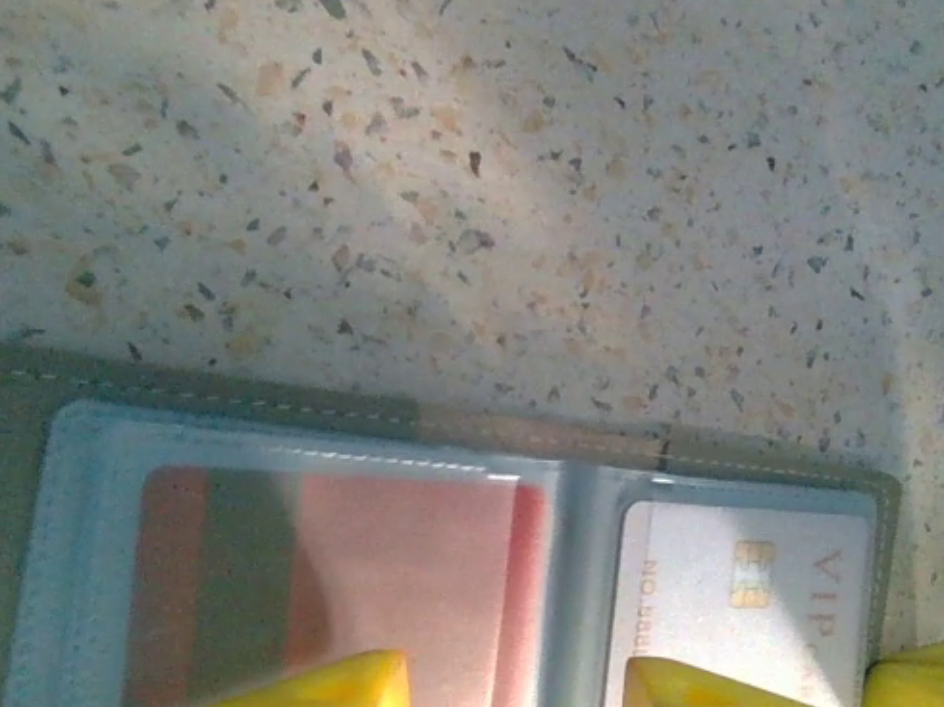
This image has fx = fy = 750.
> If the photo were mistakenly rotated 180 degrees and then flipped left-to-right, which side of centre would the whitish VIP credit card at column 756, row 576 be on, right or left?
Right.
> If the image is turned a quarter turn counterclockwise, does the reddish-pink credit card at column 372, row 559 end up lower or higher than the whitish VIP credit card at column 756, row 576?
Lower.
